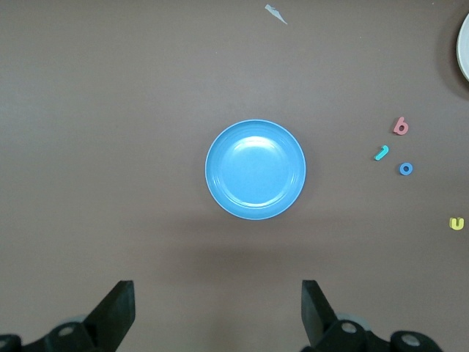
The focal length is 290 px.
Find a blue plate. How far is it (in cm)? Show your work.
Pixel: (254, 163)
Edges: (220, 134), (290, 204)
Apparent size = √((290 - 220)² + (204 - 134)²) = 99 px
True size ≈ 19.6 cm
Depth = focal length · true size / apparent size = 290 · 19.6 / 99 = 57.4 cm
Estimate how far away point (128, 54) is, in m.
0.57
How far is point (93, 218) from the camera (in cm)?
60.7
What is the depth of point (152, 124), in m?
0.58
